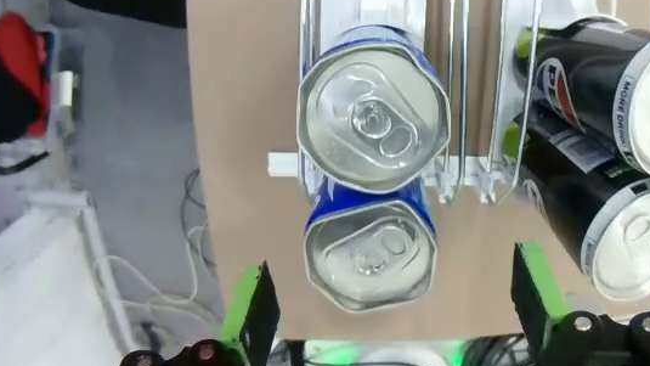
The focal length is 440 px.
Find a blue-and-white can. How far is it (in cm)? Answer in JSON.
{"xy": [371, 247], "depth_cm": 15.6}
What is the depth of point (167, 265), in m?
1.349
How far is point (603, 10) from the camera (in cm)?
27.2
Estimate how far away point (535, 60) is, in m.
0.230
